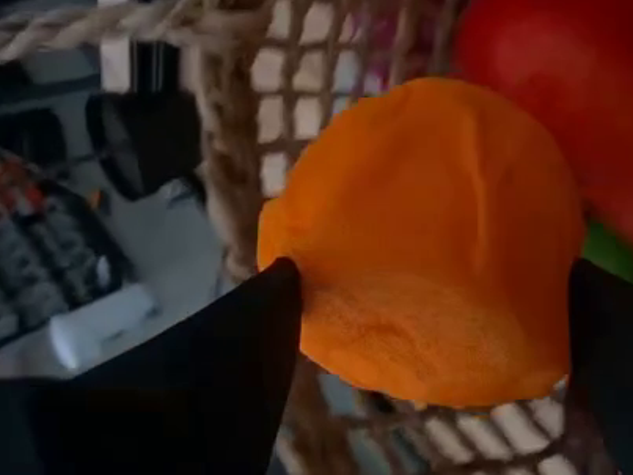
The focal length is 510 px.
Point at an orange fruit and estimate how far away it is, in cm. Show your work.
Position in the image: (423, 220)
Endpoints: (403, 397), (437, 80)
Apparent size = sqrt((437 - 403)^2 + (397 - 80)^2) = 319 px
Physical size ≈ 7.2 cm
Depth = focal length * physical size / apparent size = 510 * 7.2 / 319 = 11.5 cm
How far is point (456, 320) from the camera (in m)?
0.10
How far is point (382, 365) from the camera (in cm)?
11.0
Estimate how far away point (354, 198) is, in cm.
10.7
